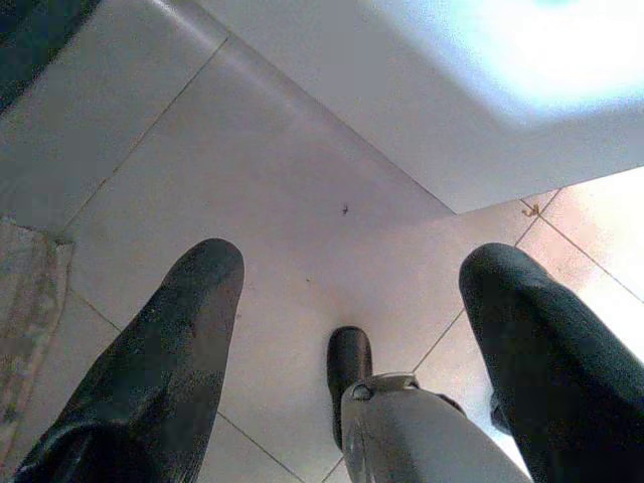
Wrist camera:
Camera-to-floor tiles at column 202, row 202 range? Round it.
63 cm
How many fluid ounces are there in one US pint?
16 fluid ounces
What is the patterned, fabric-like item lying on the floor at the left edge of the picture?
A mat or rug
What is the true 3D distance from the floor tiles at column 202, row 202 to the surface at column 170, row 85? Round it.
19 cm
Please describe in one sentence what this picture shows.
The picture shows a downward view of a pale tiled floor between two black gripper fingers, with a large white boxy object at the upper right and part of a mat at the left edge.
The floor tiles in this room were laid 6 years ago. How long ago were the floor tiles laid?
6 years ago
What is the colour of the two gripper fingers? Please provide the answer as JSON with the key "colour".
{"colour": "black"}
